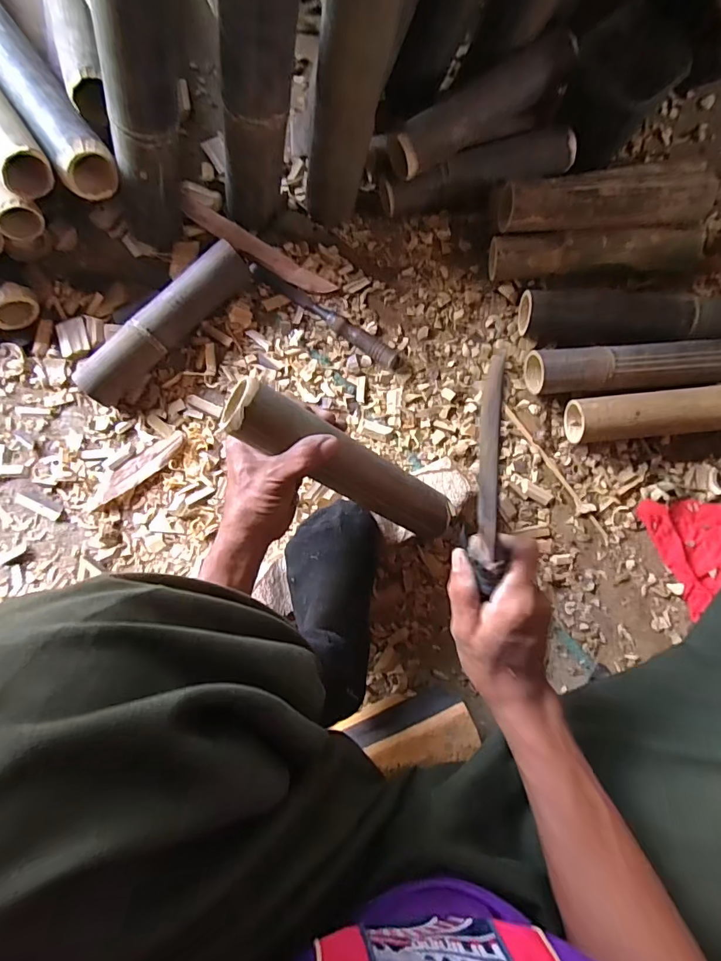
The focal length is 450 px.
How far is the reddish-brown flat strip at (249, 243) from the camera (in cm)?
63.6
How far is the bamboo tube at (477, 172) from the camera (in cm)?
61.6
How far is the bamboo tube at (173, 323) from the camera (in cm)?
60.4
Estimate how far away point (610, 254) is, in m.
0.588
